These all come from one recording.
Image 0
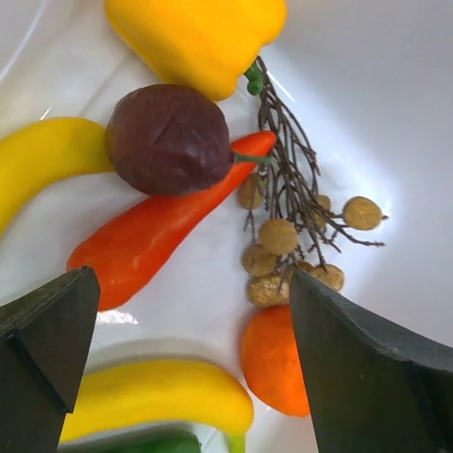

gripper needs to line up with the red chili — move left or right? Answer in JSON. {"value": "left"}
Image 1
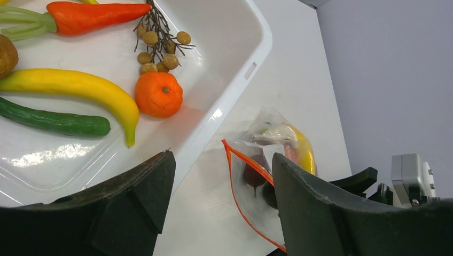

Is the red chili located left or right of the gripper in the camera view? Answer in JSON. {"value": "left"}
